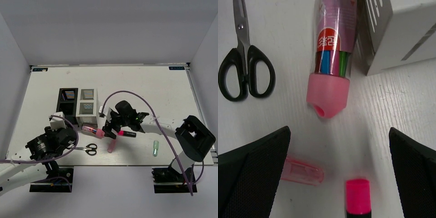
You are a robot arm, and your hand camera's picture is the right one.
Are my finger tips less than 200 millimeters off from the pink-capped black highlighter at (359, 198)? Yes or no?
yes

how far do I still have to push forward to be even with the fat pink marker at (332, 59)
0.061 meters

